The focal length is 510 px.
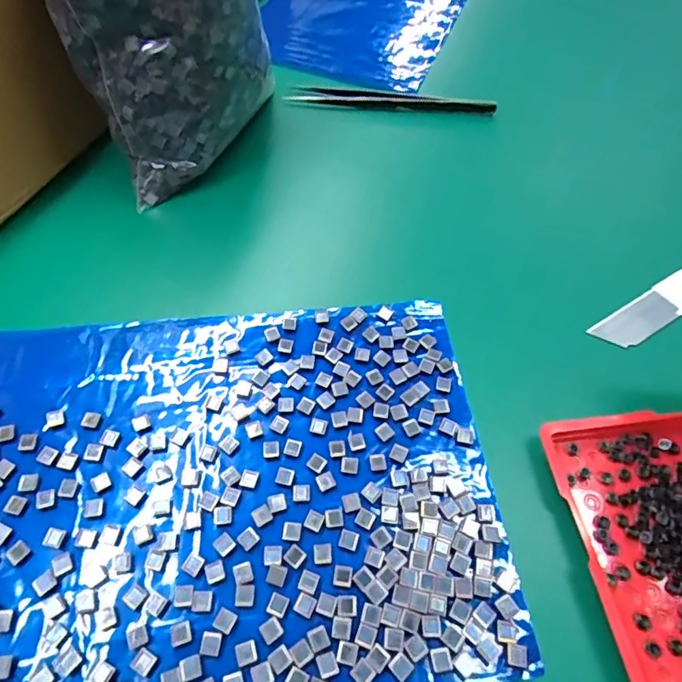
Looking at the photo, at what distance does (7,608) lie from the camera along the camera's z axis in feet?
0.542

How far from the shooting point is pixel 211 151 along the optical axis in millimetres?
270

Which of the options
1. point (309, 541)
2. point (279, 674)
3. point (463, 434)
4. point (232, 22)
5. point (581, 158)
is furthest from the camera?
point (581, 158)

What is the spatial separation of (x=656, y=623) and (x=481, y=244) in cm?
48.4

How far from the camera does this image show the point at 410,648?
16.1cm

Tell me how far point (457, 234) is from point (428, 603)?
1.570 feet

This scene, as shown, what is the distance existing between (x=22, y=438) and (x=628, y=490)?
233 millimetres

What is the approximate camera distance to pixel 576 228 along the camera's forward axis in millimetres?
654

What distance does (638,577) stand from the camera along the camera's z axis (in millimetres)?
175

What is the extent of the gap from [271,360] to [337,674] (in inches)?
4.65

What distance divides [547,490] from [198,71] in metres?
0.240

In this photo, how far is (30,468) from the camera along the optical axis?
19.0 centimetres

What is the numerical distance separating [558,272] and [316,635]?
61.8 centimetres

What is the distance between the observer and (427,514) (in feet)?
0.605

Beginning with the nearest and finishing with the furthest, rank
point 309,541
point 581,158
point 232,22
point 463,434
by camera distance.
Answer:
point 309,541 < point 463,434 < point 232,22 < point 581,158

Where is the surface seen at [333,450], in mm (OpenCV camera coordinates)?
(-3, 43, 197)

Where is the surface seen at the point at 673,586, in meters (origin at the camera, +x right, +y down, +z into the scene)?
(0.114, 0.085, 0.174)

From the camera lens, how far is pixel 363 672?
15.6 centimetres

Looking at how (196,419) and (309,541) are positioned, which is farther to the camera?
(196,419)

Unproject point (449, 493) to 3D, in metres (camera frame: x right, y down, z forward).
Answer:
(0.040, 0.057, 0.189)

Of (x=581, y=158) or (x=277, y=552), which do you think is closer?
(x=277, y=552)

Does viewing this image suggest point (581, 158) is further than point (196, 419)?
Yes

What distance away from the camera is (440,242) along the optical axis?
0.599 metres
